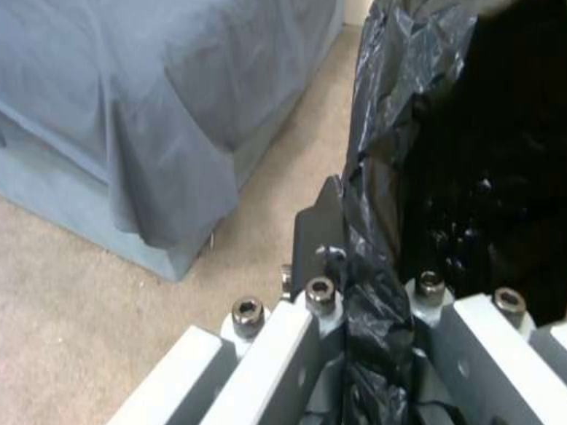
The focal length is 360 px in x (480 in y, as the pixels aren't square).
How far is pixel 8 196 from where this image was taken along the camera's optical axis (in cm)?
71.6

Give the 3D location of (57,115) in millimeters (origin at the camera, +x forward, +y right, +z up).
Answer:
(417, -252, 82)

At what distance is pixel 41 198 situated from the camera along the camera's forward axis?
0.635 meters

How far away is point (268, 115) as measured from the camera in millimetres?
608

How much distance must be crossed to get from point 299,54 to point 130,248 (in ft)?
1.236

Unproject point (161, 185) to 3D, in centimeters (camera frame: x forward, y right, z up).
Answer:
(42.7, -14.0, 2.3)

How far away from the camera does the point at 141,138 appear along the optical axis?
400 mm

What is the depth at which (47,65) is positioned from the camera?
0.409 metres

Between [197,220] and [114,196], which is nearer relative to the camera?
[114,196]

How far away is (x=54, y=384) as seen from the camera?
0.509m

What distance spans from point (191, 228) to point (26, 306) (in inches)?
12.79

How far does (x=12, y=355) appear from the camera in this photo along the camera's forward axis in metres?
0.544

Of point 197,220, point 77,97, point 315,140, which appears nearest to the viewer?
point 77,97

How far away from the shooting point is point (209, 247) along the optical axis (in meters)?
0.615

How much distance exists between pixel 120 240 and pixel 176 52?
267 millimetres

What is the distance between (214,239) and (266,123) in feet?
0.610

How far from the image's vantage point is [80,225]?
0.621m

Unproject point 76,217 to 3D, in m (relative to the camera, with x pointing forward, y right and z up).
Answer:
(0.608, -0.336, -0.007)

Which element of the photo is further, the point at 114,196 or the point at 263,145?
the point at 263,145

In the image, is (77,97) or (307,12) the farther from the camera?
(307,12)

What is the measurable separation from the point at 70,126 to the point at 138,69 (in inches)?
3.75

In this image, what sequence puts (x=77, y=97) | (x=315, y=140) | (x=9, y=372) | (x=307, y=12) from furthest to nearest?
(x=315, y=140)
(x=307, y=12)
(x=9, y=372)
(x=77, y=97)

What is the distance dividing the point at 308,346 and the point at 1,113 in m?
0.535
